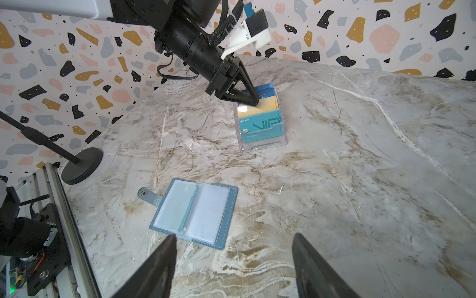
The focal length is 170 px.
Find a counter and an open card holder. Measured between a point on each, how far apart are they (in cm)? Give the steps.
Counter: at (360, 180), depth ≈ 27.9 cm
Open card holder: at (194, 213), depth ≈ 30.8 cm
Offset in the image plane ≈ 29.1 cm
Depth offset = 30.8 - 27.9 = 2.9 cm
Straight-line distance = √(offset in the image plane² + depth offset²) = √(29.1² + 2.9²) = 29.2 cm
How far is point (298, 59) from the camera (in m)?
0.559
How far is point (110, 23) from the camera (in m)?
0.561
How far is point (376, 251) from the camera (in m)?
0.223
